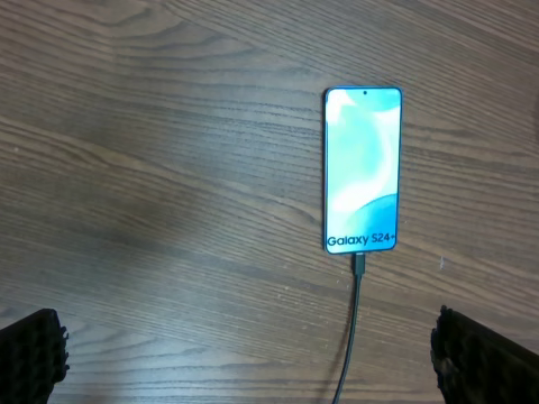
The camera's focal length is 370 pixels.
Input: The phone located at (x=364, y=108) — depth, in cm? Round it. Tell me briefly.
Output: I'd say 33cm.
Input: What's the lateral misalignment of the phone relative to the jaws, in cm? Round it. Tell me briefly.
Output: 12cm right, approximately.
